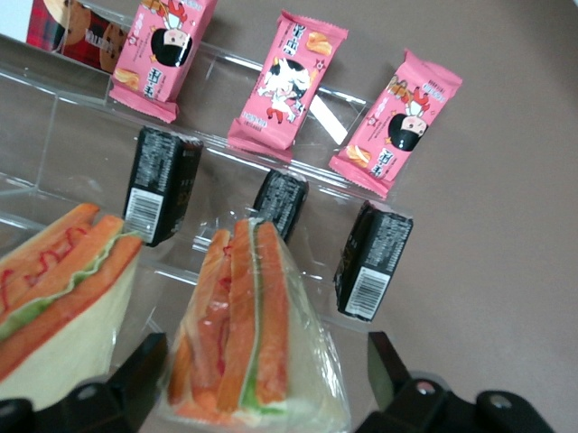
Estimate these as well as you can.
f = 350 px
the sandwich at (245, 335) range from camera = 134 millimeters
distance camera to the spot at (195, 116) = 349 millimeters
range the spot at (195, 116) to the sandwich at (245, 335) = 272 millimeters
